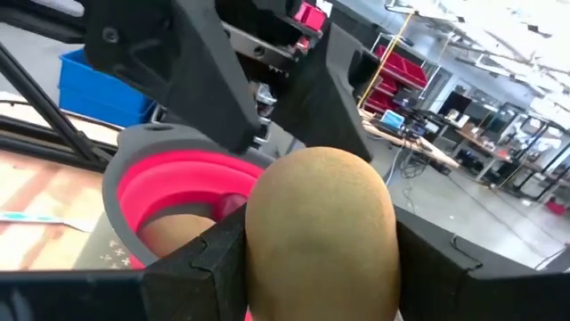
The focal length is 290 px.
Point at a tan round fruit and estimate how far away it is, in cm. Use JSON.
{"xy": [323, 259], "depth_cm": 7.4}
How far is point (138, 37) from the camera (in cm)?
10.5
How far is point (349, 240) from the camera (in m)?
0.074
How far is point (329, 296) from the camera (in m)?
0.073
